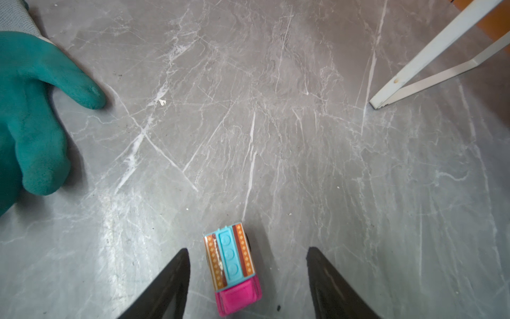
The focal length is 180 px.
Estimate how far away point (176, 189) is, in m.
0.148
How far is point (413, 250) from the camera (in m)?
0.151
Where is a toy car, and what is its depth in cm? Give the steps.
Pixel: (236, 282)
Opposite edges: (211, 274), (252, 264)
Apparent size = sqrt((252 - 211)**2 + (274 - 264)**2) = 42 px
True size ~ 2.5 cm
Depth = focal length * true size / apparent size = 180 * 2.5 / 42 = 10.7 cm
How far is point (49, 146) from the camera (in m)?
0.135
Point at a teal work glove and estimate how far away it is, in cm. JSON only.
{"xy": [46, 168], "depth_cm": 12.4}
